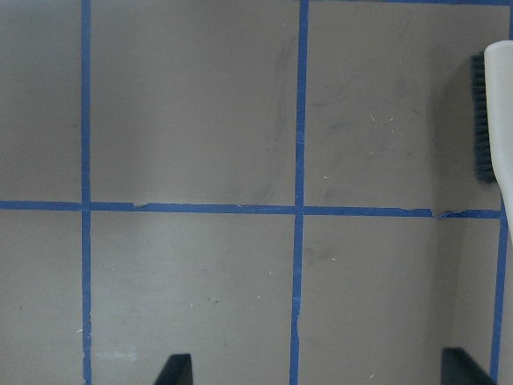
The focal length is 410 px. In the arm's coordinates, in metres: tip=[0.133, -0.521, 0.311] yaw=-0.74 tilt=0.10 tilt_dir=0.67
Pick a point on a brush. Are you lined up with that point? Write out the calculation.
Brush: at (510, 158)
Where the gripper would land: (292, 261)
Error right in the image ≈ 0.222 m
Error up in the image ≈ 0.105 m
Image right, in the arm's axes = (cos(yaw), sin(yaw)) = (cos(-0.74), sin(-0.74)) = (0.738, -0.674)
Image up, in the arm's axes = (-sin(yaw), cos(yaw)) = (0.674, 0.738)
Move = error right · image right + error up · image up = 0.222 · (0.738, -0.674) + 0.105 · (0.674, 0.738) = (0.235, -0.072) m
New position = tip + move = (0.133, -0.521) + (0.235, -0.072) = (0.368, -0.593) m
Length of the move = √(0.235² + (-0.072)²) = 0.246 m
Lined up (within 0.02 m)? 0.246 ≥ 0.02, so no
